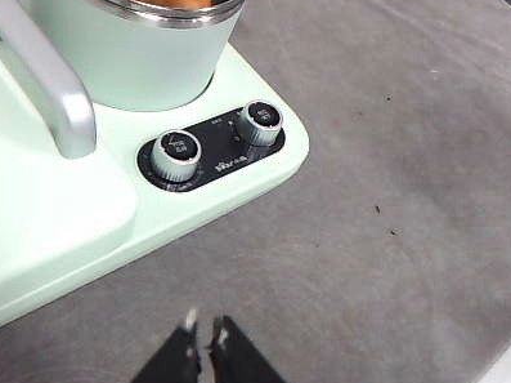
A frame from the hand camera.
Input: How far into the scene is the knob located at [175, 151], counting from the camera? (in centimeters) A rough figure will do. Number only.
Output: 41
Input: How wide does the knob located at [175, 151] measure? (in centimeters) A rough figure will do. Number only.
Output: 3
